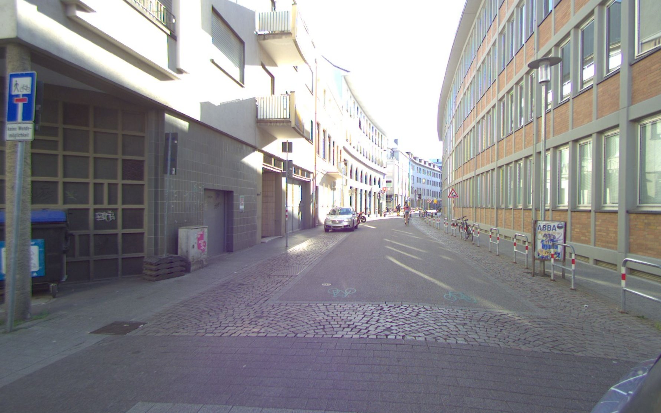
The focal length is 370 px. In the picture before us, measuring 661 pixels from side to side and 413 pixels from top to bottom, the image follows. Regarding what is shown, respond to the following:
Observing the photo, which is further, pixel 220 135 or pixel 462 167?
pixel 462 167

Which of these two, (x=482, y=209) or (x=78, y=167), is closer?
(x=78, y=167)

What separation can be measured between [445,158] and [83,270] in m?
43.4

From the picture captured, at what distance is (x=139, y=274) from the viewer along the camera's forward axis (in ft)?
25.8

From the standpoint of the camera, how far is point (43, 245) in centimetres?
605

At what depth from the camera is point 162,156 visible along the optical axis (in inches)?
318

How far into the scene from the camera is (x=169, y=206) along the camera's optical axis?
829 centimetres

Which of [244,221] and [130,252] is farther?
[244,221]

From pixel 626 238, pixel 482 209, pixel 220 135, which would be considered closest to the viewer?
pixel 626 238

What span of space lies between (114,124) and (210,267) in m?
3.71

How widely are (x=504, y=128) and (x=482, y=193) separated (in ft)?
16.2

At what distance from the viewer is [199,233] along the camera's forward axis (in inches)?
344

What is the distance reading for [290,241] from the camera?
50.5ft

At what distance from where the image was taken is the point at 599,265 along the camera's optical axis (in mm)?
9190

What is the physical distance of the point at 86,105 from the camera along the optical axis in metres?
7.33

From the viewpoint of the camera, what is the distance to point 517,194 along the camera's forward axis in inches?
627

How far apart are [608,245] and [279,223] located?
1238 cm

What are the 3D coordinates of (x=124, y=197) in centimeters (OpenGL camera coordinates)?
(-435, 17, -774)

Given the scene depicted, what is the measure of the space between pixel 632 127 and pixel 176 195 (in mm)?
10500

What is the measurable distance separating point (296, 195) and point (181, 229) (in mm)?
13283

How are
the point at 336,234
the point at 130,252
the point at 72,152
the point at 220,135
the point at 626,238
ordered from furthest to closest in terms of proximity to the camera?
the point at 336,234 > the point at 220,135 > the point at 626,238 > the point at 130,252 > the point at 72,152

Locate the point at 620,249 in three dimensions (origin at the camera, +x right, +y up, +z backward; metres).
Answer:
(6.85, -0.97, -8.75)

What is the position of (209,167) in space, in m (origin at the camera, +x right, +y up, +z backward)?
(-3.36, 1.04, -10.16)
